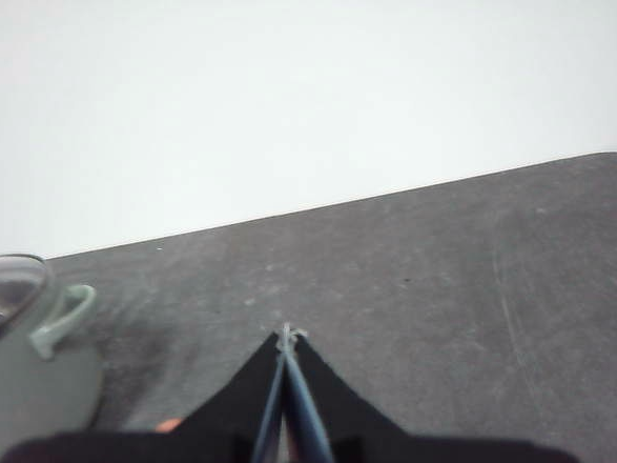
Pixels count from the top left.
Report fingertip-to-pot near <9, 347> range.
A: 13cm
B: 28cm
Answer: B
